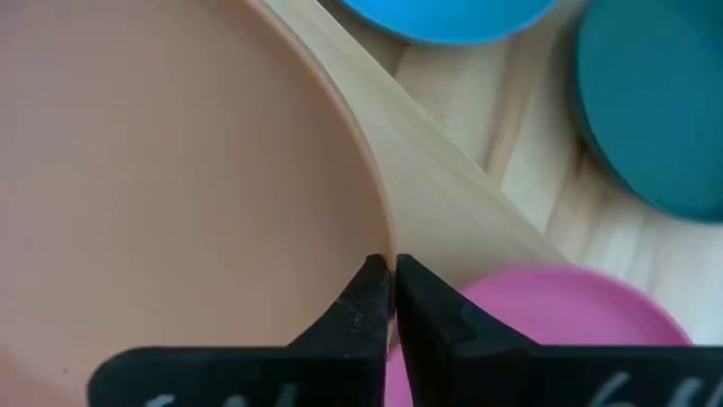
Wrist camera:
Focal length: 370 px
How far from point column 567, row 129 is point column 513, row 256 in cm?

10.9 cm

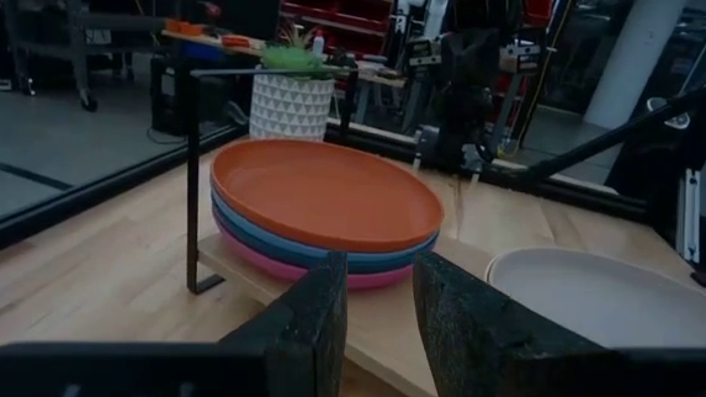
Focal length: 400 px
How far from point column 519, row 58 is point column 41, row 21 in cm?

369.1 cm

